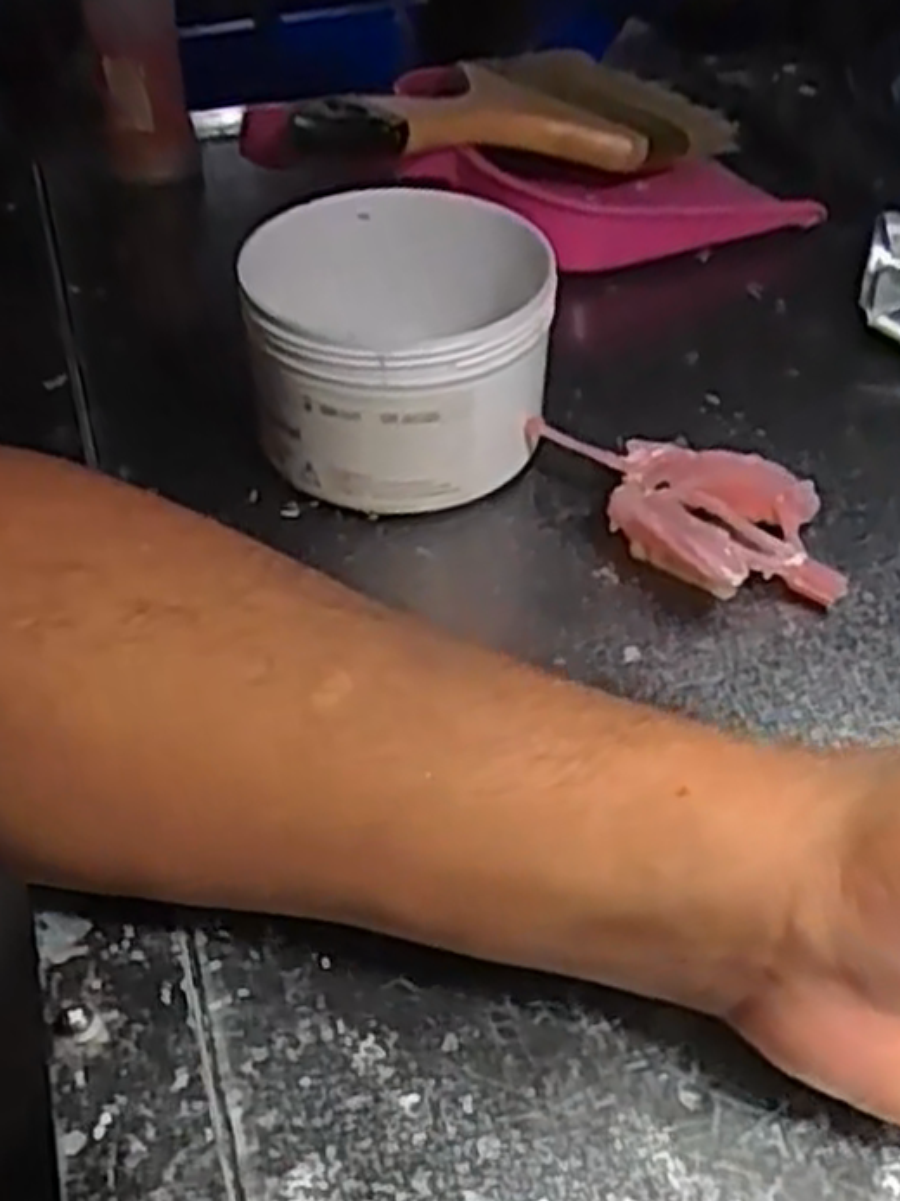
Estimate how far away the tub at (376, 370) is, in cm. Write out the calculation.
Opposite edges: (396, 187), (396, 515)
True span ≈ 10.1 cm
Span in the image = 515 − 187 = 328 px
Focal length ≈ 1250 px
Depth = focal length × true span ÷ span in the image = 1250 × 10.1 ÷ 328 = 38.5 cm
